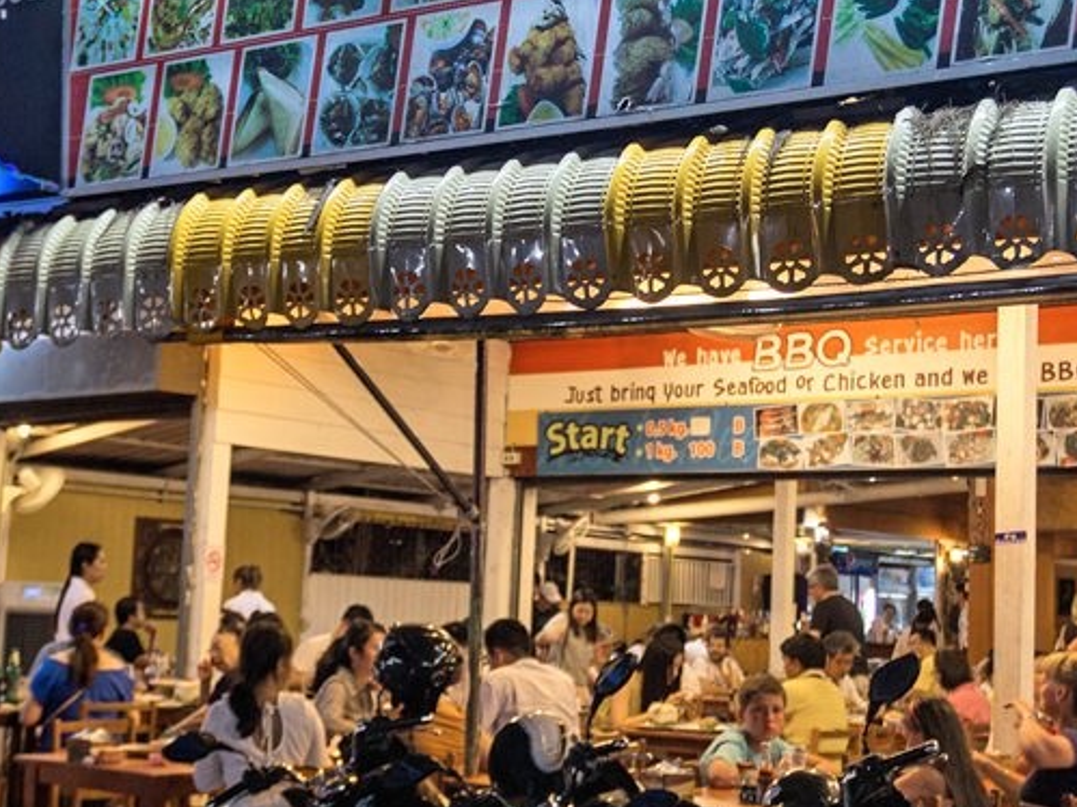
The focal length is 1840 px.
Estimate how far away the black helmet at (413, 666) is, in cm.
565.2
